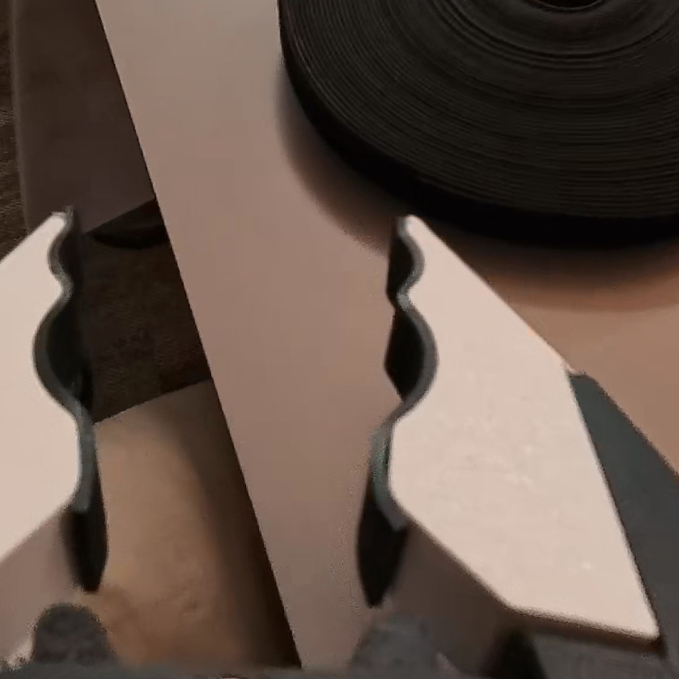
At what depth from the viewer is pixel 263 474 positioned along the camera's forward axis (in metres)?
0.188

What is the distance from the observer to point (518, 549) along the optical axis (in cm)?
7.3

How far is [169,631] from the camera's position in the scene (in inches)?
8.50

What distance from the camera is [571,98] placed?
0.201 m

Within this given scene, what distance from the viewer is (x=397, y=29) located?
20.9 centimetres

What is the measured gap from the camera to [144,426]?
0.266 m

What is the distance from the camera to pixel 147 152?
0.229 meters

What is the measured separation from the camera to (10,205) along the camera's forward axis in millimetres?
1038

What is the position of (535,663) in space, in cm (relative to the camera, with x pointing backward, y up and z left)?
(-6.7, -2.9, -1.7)

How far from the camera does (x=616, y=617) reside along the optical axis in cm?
6.9
